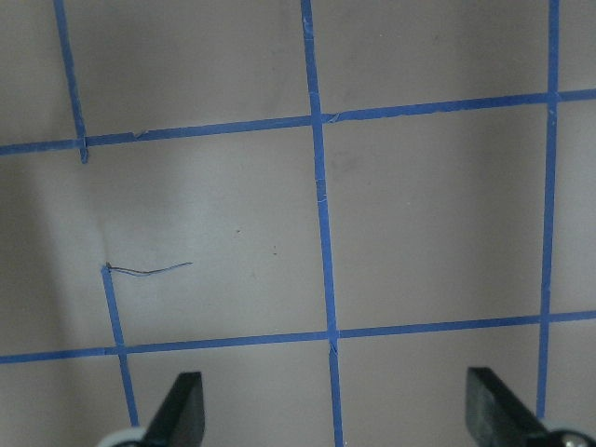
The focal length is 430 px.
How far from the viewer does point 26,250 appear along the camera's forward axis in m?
0.480

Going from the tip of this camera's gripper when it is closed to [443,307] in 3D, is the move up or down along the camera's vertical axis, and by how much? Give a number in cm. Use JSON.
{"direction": "down", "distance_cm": 3.7}

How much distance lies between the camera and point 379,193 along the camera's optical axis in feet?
1.506

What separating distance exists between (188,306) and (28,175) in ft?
0.727

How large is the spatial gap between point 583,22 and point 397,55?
7.20 inches

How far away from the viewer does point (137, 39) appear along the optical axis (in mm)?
431

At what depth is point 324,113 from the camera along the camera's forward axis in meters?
0.443

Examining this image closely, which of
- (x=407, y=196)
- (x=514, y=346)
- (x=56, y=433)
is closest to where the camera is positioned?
(x=407, y=196)

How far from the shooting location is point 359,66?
432 millimetres

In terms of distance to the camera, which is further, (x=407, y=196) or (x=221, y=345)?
(x=221, y=345)

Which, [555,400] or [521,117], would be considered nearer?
[521,117]

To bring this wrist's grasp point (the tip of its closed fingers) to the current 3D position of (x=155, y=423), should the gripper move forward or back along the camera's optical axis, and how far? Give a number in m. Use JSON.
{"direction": "back", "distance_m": 0.047}

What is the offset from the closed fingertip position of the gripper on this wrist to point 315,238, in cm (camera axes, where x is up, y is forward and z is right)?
(4.1, 31.1, 0.5)

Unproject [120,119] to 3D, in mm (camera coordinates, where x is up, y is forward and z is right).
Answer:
(108, 448, -185)

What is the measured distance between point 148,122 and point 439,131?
0.299 metres

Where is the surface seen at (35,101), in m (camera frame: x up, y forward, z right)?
(0.127, 0.445, -0.273)

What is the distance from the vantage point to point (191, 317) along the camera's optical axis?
1.621ft

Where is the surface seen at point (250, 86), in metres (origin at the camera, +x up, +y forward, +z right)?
(0.139, 0.438, -0.051)

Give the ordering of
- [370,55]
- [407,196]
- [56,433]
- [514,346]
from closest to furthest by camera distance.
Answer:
[370,55]
[407,196]
[514,346]
[56,433]

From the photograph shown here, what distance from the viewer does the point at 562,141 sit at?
0.443 meters

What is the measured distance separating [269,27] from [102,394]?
45.7 cm

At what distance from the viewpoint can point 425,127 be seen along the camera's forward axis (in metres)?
0.443

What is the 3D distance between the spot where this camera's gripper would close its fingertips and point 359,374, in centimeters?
37.0

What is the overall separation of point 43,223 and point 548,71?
552mm

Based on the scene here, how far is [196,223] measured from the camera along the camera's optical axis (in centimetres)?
47.0

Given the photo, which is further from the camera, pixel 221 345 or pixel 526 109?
pixel 221 345

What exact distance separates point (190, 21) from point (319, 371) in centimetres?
40.1
